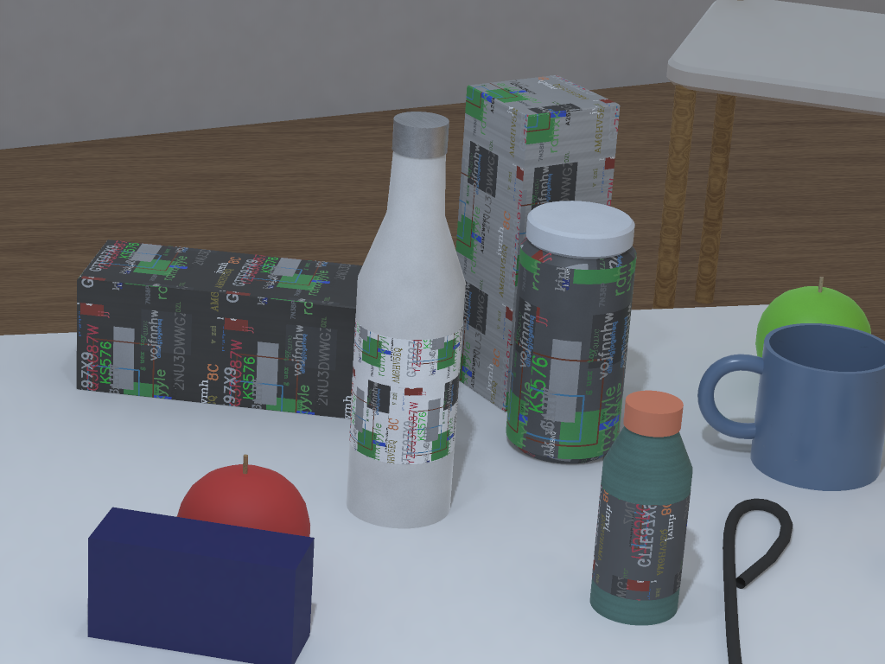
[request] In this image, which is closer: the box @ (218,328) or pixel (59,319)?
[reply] Going with the box @ (218,328).
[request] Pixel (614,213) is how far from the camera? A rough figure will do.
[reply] 1.4 m, roughly.
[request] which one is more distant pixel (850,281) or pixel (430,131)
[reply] Pixel (850,281) is more distant.
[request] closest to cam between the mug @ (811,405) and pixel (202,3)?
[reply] the mug @ (811,405)
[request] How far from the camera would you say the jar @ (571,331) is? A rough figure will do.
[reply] Around 1.4 m.
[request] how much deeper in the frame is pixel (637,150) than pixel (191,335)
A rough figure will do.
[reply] by 2.8 m
